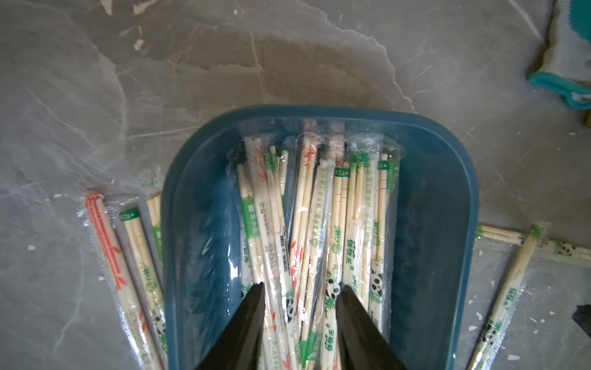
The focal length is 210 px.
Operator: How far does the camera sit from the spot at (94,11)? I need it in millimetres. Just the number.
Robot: 131
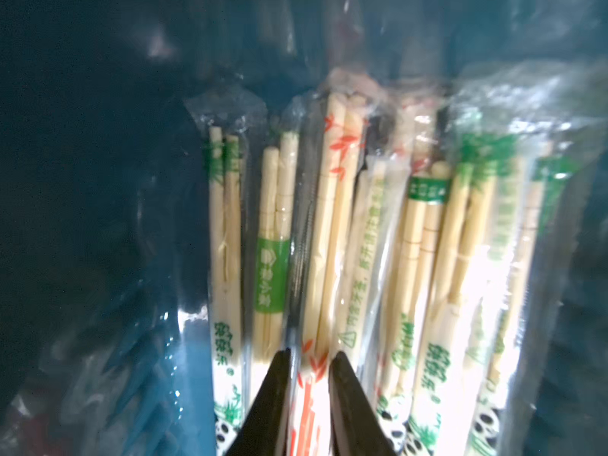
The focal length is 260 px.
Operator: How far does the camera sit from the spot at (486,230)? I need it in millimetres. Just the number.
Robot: 66
